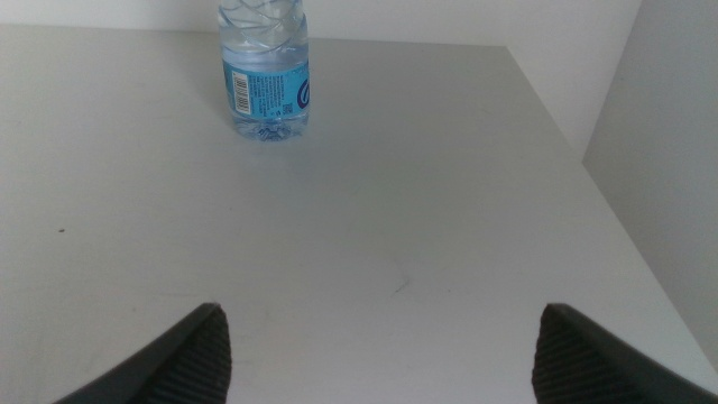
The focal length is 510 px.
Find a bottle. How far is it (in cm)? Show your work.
Pixel: (263, 24)
Opposite edges: (225, 71), (308, 69)
Size in pixels = sqrt((308 - 225)^2 + (71 - 69)^2) = 83 px
Actual size ≈ 6.4 cm
Distance = focal length * actual size / size in pixels = 510 * 6.4 / 83 = 39.3 cm
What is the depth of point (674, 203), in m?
0.530
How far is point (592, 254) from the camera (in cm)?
33.3
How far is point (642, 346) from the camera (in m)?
0.274
